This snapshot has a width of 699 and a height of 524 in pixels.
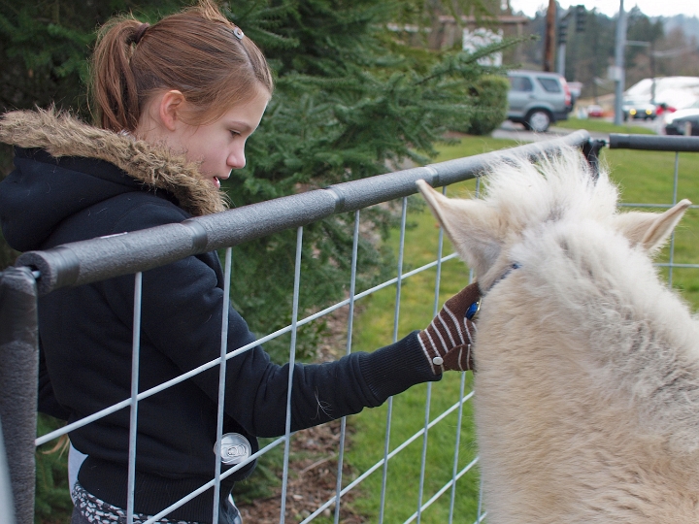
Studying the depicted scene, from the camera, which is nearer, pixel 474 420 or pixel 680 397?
pixel 680 397

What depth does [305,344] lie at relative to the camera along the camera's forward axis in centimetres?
431

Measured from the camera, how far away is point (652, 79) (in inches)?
1917

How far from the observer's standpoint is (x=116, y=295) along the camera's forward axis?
1520 mm

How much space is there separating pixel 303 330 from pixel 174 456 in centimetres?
254

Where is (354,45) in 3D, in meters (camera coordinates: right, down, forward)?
(0.03, -1.14, 3.85)

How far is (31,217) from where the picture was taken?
1577 millimetres

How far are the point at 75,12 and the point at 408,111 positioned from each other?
1.50 metres

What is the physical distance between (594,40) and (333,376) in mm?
69164

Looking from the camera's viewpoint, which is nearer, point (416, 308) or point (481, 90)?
point (481, 90)

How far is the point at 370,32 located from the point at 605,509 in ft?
9.93

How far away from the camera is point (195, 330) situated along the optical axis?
152cm

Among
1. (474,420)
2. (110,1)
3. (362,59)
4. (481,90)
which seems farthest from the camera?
(481,90)

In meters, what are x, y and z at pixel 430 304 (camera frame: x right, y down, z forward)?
(0.72, 0.38, 6.52)

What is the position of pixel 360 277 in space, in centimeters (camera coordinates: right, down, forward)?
(6, 8, 388)

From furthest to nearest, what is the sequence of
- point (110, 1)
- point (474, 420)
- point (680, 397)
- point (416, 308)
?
point (416, 308), point (110, 1), point (474, 420), point (680, 397)

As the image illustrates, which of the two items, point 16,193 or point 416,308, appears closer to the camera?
point 16,193

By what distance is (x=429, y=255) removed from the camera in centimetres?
792

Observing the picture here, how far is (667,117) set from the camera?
77.4 ft

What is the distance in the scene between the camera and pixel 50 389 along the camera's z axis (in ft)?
6.14

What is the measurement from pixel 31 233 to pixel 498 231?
3.38 ft

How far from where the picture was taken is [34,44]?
2.97 meters

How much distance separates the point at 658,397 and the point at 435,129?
7.99 feet
